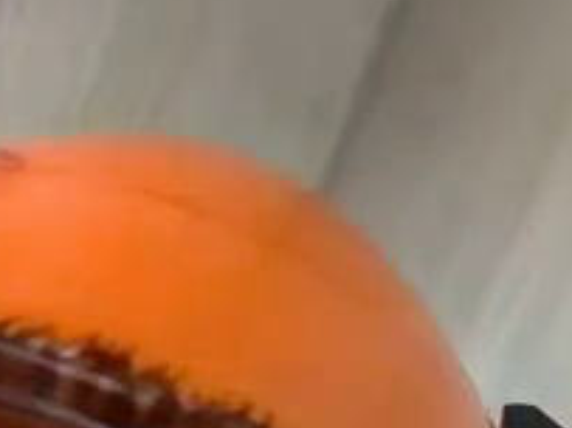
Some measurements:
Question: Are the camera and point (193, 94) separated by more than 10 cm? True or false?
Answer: true

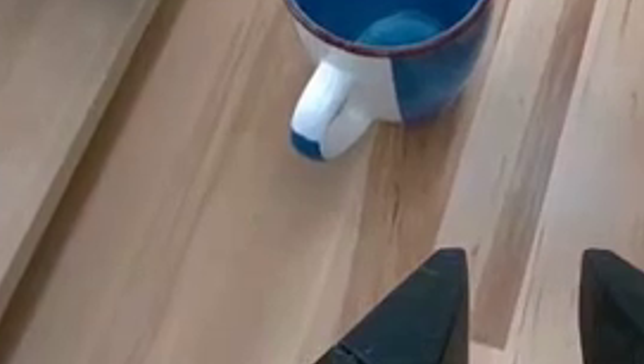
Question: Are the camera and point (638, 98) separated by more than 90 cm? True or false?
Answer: false

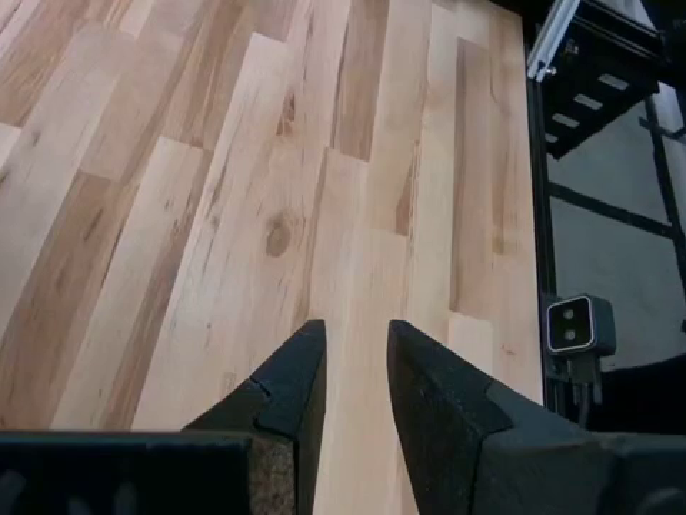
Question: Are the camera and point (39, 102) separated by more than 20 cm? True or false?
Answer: true

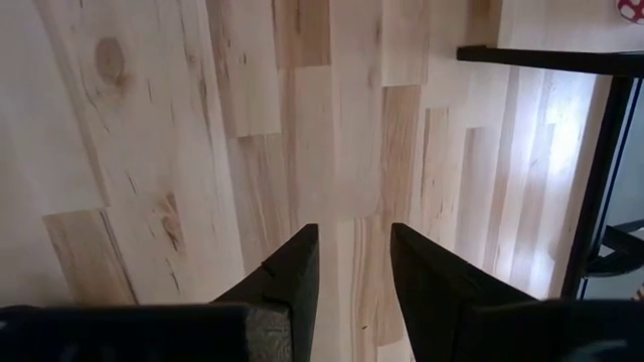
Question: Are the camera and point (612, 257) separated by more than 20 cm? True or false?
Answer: true

